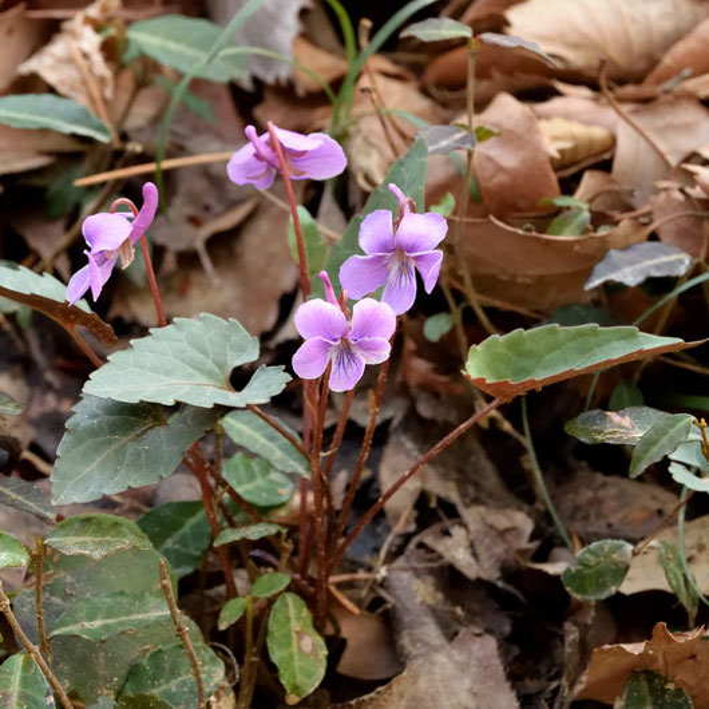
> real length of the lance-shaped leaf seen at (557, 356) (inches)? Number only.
1.7
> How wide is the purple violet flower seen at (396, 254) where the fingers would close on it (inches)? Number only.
0.8
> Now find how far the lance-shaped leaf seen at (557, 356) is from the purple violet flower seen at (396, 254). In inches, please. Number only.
1.4
